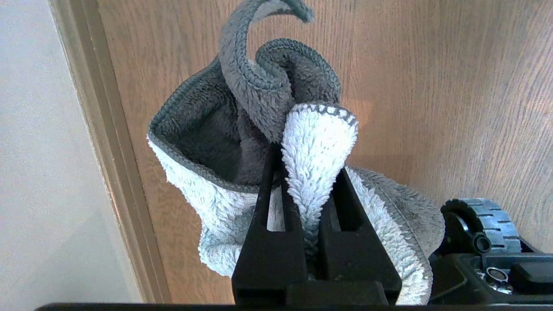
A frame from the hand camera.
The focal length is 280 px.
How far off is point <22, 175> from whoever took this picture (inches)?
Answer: approximately 14.3in
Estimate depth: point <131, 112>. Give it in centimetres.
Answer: approximately 49.4cm
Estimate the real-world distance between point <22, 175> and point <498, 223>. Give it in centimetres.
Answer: approximately 69.0cm
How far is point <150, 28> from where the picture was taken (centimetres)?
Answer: approximately 43.0cm
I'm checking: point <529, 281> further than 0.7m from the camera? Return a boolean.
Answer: false
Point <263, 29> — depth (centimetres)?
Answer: approximately 42.5cm
